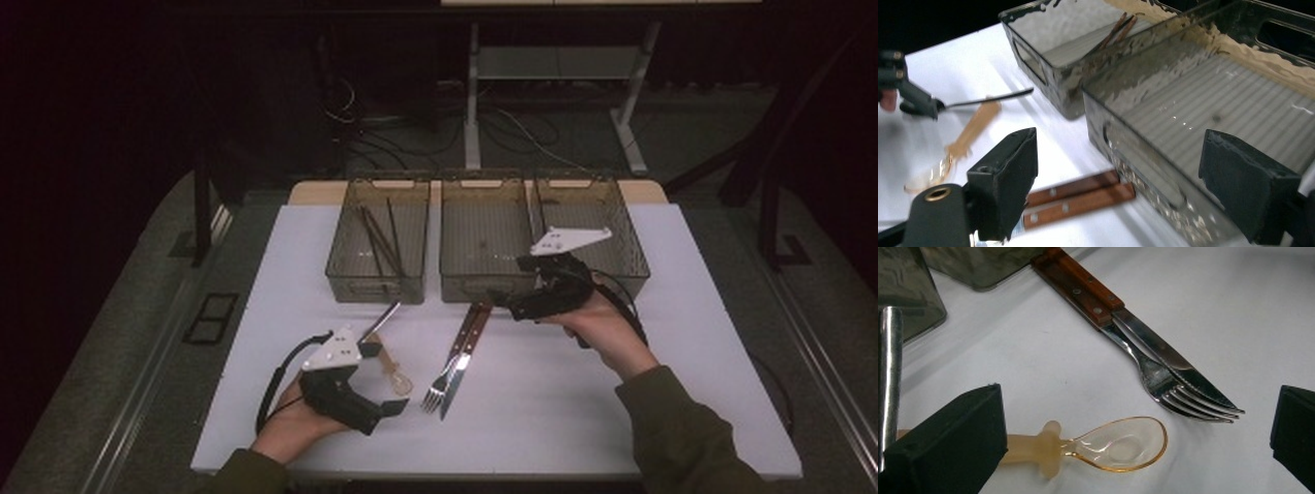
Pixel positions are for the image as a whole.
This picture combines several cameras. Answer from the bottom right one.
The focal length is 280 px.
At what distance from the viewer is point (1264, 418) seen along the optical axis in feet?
0.515

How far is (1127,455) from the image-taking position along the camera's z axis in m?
0.138

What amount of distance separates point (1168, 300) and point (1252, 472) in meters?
0.145

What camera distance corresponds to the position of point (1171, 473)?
0.134 metres

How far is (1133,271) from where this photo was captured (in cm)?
25.3

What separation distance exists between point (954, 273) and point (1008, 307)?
0.052 m

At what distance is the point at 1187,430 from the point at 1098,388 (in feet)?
0.185

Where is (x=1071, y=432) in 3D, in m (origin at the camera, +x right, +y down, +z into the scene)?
(-0.013, 0.033, 0.145)

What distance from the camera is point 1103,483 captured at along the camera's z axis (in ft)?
0.423

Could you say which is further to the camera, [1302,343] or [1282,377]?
[1302,343]

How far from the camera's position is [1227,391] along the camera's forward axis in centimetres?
16.9

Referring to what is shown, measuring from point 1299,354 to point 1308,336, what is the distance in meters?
0.027

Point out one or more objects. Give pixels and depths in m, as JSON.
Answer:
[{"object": "spoon", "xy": [1118, 443], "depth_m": 0.141}]

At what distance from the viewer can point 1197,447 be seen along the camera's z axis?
0.469 feet

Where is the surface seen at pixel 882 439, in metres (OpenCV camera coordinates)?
(-0.080, 0.026, 0.108)

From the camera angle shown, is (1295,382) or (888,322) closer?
(888,322)

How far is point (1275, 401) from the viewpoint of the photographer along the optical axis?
16.5 centimetres

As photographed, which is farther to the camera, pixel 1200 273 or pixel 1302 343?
pixel 1200 273
